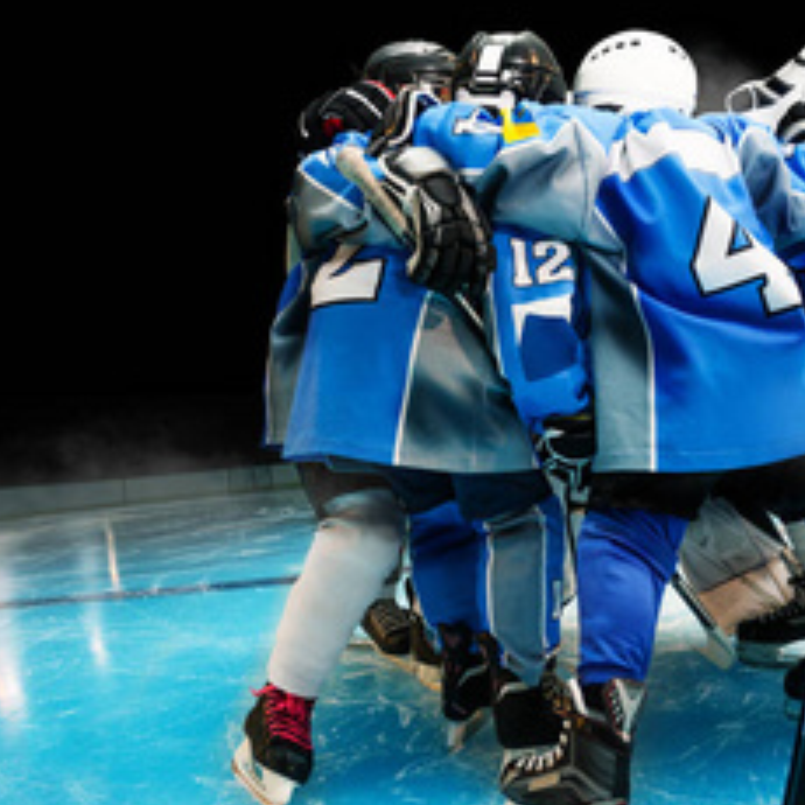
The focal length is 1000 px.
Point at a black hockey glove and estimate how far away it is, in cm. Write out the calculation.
Location: (439, 222)
Edges: (404, 148), (474, 295)
Size in the image = sqrt((474 - 404)^2 + (295 - 148)^2) = 163 px
Physical size: about 25.5 cm
Distance = focal length * physical size / size in the image = 1000 * 25.5 / 163 = 156.4 cm
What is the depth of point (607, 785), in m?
1.42
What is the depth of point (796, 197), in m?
1.72
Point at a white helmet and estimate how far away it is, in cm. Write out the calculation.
Location: (638, 75)
Edges: (579, 71), (694, 75)
Size in the image = sqrt((694 - 579)^2 + (75 - 71)^2) = 115 px
Physical size: about 22.0 cm
Distance = focal length * physical size / size in the image = 1000 * 22.0 / 115 = 191.3 cm
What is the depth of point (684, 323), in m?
1.56
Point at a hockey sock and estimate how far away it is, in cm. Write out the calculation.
Location: (334, 589)
Edges: (288, 691), (383, 491)
Size in the image = sqrt((383 - 288)^2 + (691 - 491)^2) = 221 px
Physical size: about 39.5 cm
Distance = focal length * physical size / size in the image = 1000 * 39.5 / 221 = 178.7 cm
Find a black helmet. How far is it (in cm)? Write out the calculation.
Location: (509, 68)
Edges: (456, 68), (565, 75)
Size in the image = sqrt((565 - 456)^2 + (75 - 68)^2) = 109 px
Physical size: about 21.1 cm
Distance = focal length * physical size / size in the image = 1000 * 21.1 / 109 = 193.6 cm
